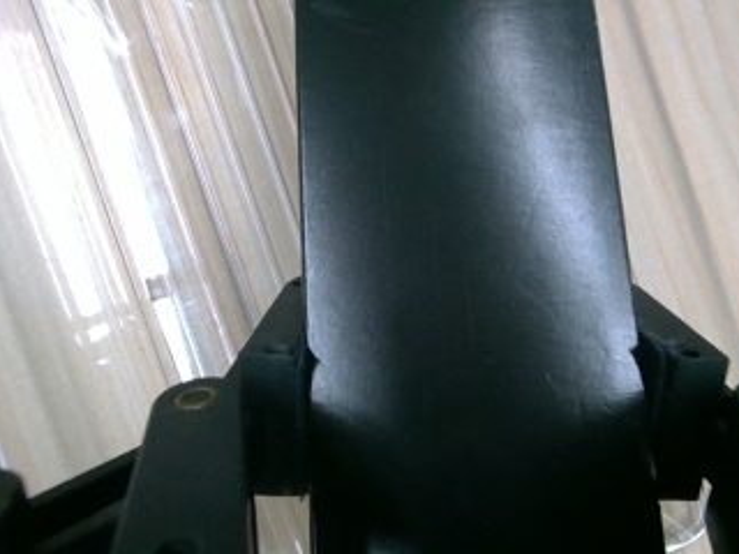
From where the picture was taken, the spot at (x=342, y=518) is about 7.3 centimeters away.
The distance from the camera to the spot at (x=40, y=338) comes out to 15.9 centimeters.
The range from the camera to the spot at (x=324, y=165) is 8.1 centimeters.
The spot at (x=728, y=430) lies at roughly 6.5 centimeters from the camera.
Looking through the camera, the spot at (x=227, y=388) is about 7.2 centimeters away.
